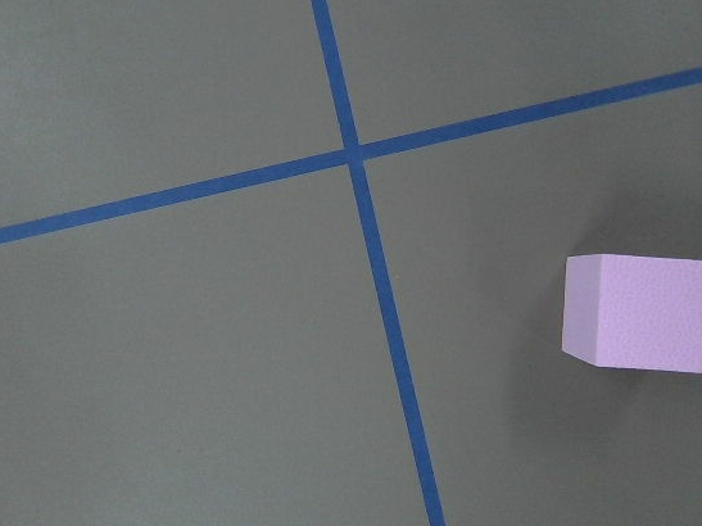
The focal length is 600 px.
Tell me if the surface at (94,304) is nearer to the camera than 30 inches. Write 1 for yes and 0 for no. 1
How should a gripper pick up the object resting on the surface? Grip it by two opposite flat sides.
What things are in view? A pinkish block and crossing blue lines on a grey surface.
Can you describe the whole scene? A plain grey surface is marked with two straight blue lines that cross each other. A pale pink block sits at the right side and is partly cut off by the edge of the photo. The rest of the surface is empty.
